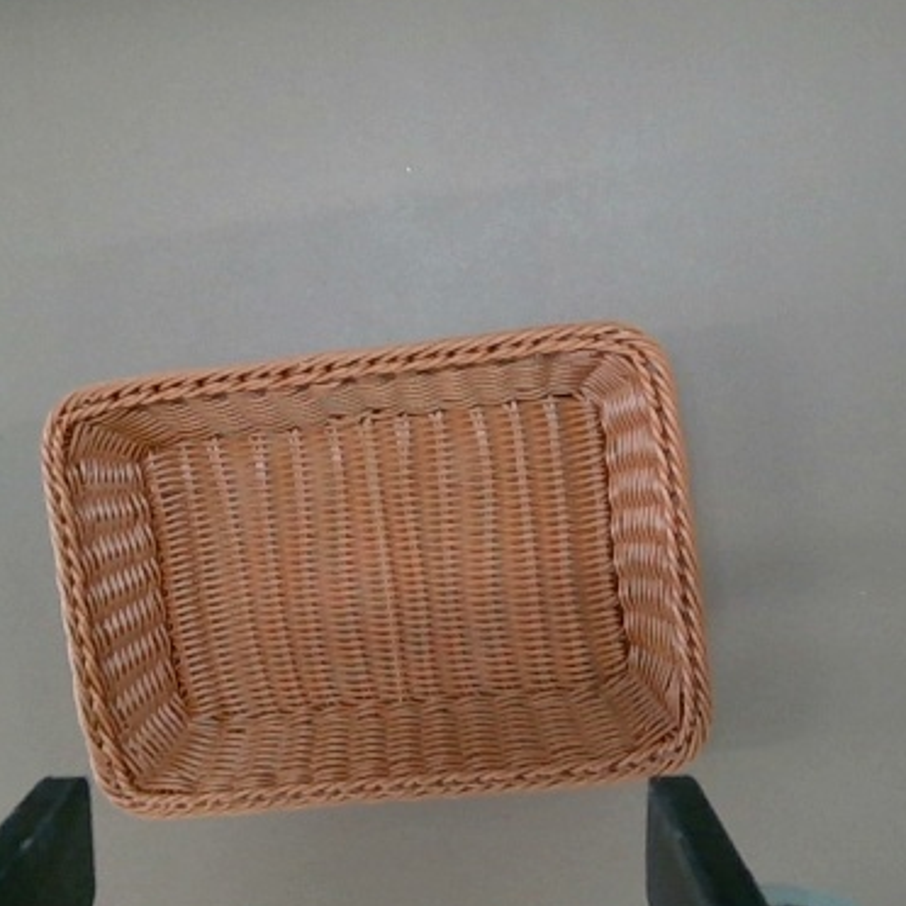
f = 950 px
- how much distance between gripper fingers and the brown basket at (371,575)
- 0.391 meters from the fingertips.
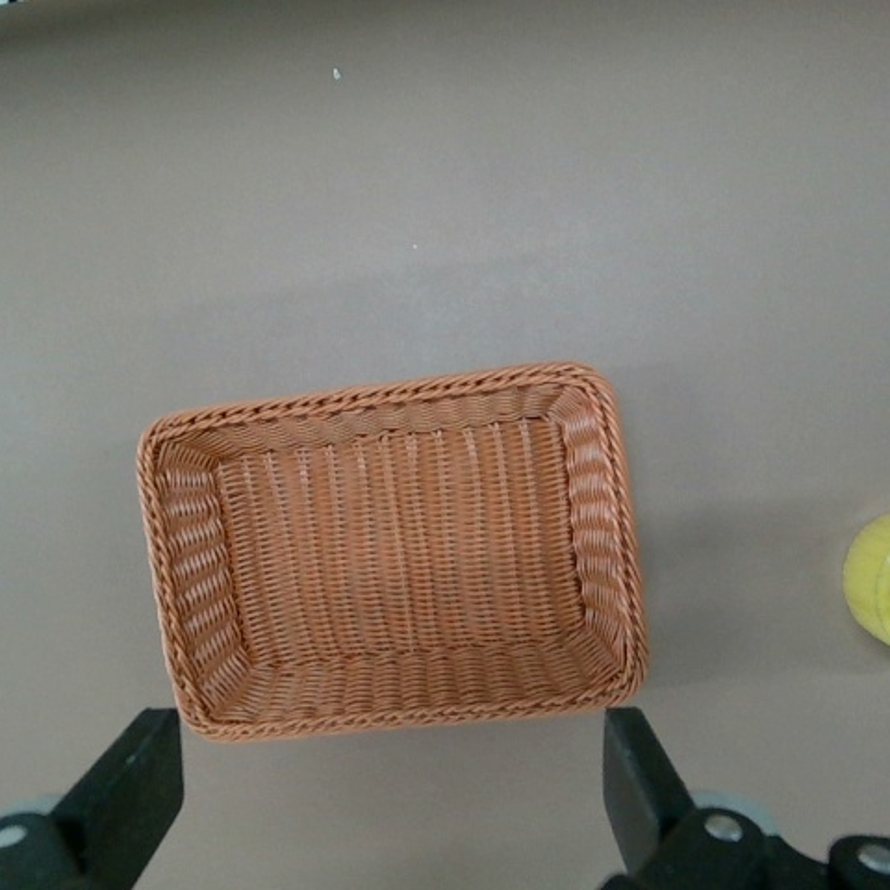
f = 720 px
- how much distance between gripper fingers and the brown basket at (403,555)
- 0.389 meters from the fingertips.
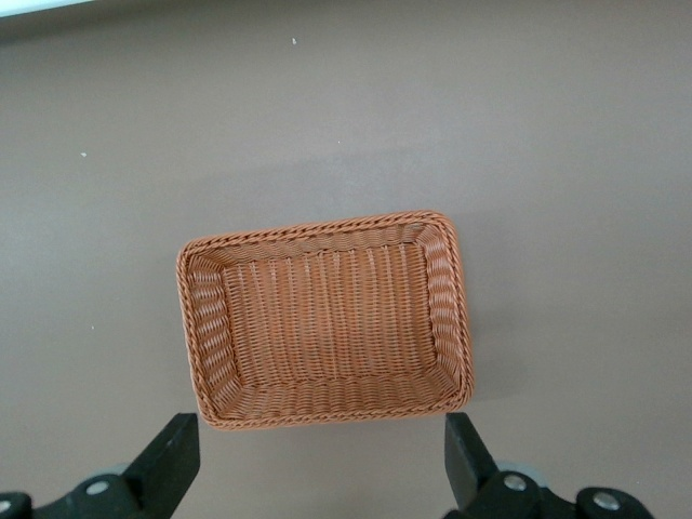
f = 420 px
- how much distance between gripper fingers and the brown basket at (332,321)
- 0.389 meters from the fingertips.
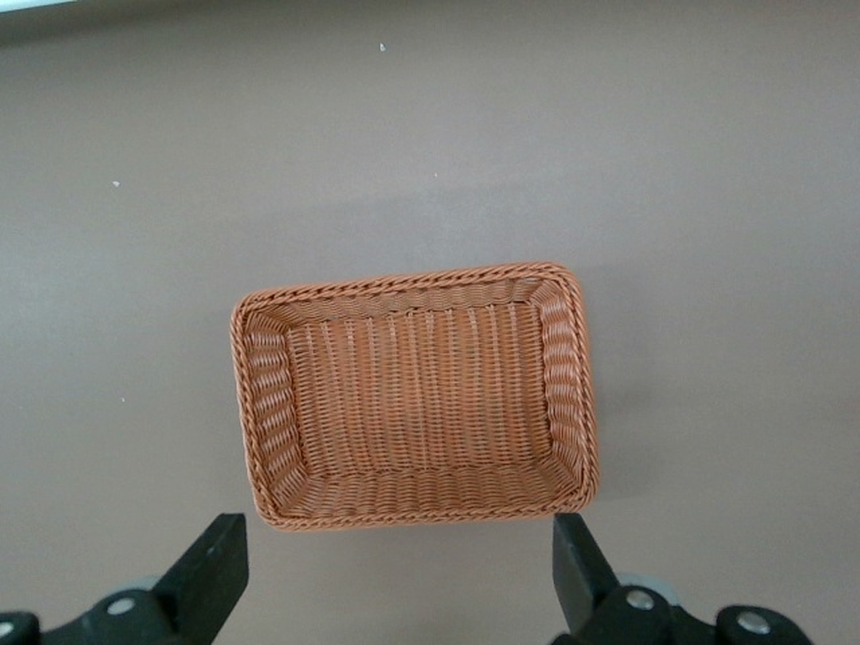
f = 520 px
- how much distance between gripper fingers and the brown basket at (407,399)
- 0.389 meters from the fingertips.
